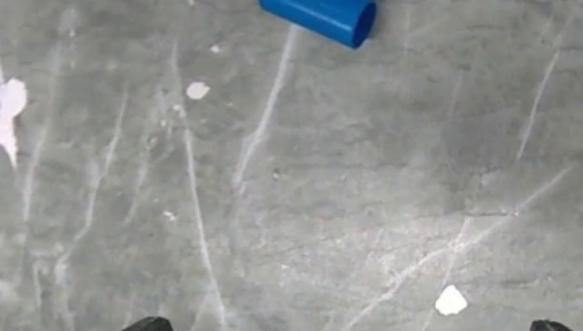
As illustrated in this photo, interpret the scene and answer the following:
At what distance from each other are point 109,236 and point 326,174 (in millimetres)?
93

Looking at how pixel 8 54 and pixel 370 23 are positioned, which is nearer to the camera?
pixel 370 23

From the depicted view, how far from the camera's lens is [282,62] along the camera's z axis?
223 millimetres

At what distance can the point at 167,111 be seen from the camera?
0.246 metres

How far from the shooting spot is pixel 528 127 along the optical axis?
0.631 feet

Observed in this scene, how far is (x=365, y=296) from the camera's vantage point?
0.226m

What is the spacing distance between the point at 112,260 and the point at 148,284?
0.055 ft

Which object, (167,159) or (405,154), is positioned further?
(167,159)

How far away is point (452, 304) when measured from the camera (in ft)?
0.697

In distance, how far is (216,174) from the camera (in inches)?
9.53

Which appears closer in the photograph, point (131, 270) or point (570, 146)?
point (570, 146)

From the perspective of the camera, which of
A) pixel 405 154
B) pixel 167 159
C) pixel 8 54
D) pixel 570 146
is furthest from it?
pixel 8 54

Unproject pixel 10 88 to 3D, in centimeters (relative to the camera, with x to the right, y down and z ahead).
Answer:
(-10.1, -2.7, 27.5)

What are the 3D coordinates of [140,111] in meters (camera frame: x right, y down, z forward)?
(-0.050, -0.018, 0.251)

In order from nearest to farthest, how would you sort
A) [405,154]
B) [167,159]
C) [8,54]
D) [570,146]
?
[570,146], [405,154], [167,159], [8,54]

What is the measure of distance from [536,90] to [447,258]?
0.057 m

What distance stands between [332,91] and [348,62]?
1.0 centimetres

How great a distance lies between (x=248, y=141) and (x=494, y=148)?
8.0 centimetres

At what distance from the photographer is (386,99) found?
210mm

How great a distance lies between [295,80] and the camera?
222 mm

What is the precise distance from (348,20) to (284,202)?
65 mm

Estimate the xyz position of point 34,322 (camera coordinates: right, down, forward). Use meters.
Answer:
(-0.105, 0.065, 0.297)

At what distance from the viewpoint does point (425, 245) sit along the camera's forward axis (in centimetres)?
21.3
